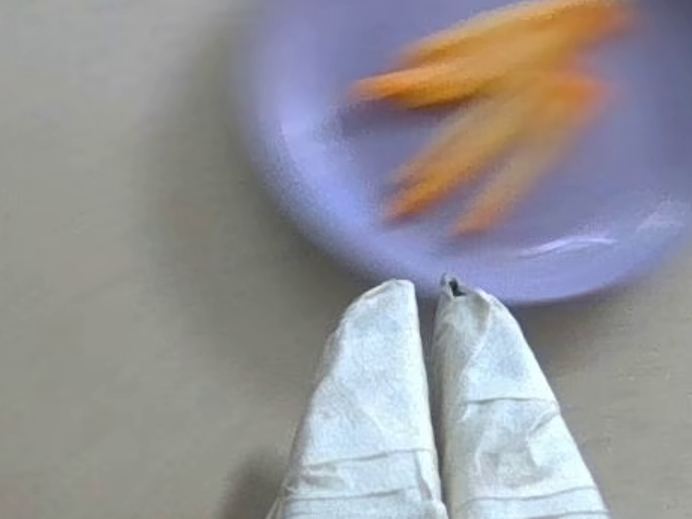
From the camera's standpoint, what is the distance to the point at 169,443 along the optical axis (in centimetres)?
36.0

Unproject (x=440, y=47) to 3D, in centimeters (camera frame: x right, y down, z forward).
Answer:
(3.6, -8.2, 39.5)

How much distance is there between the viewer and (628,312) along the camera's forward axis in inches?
15.04

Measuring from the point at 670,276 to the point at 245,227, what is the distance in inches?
6.57

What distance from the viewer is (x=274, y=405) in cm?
36.6

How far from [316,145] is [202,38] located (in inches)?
2.51

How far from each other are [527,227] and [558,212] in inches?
0.53

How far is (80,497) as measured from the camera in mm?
353

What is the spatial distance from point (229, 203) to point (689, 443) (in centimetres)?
19.9

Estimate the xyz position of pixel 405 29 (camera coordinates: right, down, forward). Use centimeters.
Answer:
(2.3, -8.9, 39.6)

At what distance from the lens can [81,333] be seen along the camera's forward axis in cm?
36.7

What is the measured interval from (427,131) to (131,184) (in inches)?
4.64

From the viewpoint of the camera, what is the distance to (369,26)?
1.290 ft

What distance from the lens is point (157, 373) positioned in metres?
0.37

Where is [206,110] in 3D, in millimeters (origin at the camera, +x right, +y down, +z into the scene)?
(-55, -57, 388)

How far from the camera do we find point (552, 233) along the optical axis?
375 mm

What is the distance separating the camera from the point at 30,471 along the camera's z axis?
354 millimetres
